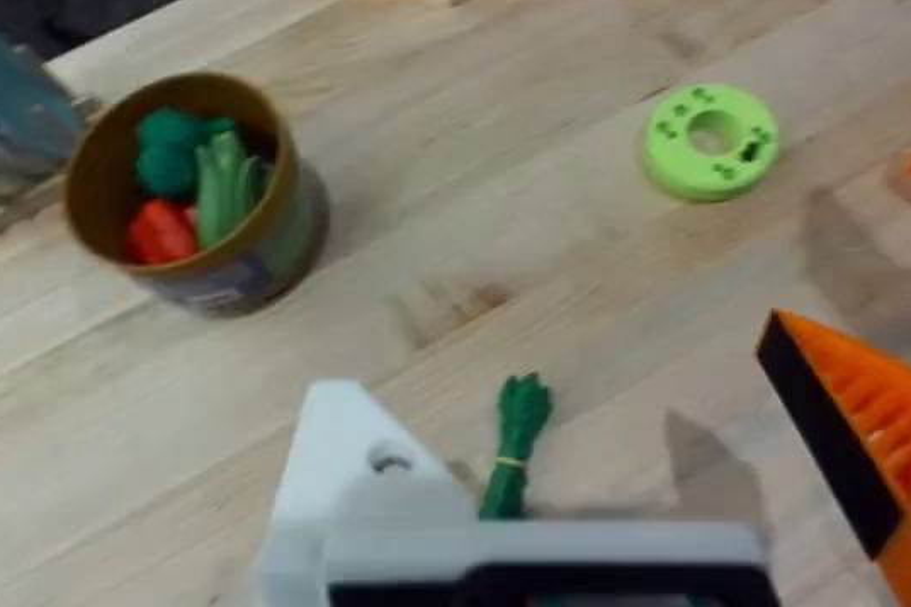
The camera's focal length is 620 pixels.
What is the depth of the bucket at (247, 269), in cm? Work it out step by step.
Real size ≈ 13.6 cm
Opposite edges: (145, 285), (264, 97)
Size in pixels = √((264 - 145)² + (285 - 97)²) = 222 px
Distance from the camera = focal length × real size / size in pixels = 620 × 13.6 / 222 = 38.0 cm
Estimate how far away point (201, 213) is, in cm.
38.5
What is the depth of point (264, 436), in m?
0.408
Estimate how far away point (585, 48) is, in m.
0.491
